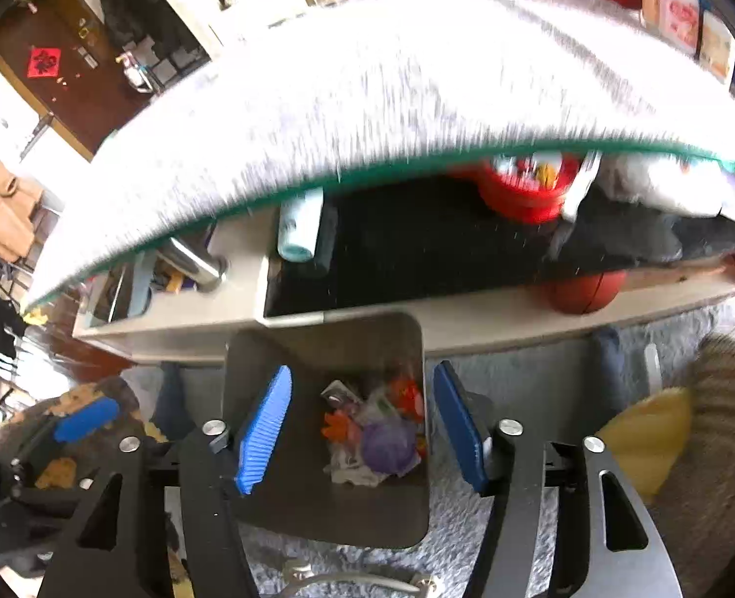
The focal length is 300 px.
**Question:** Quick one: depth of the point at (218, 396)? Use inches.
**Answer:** 20.8 in

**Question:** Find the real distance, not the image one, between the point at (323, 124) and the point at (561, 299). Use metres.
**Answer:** 0.323 m

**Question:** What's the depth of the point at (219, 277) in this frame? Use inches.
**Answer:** 12.9 in

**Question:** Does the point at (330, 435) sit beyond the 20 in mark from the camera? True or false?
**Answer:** false

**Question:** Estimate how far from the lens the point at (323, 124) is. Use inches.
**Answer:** 4.8 in

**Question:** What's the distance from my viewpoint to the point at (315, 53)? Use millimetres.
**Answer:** 178 mm

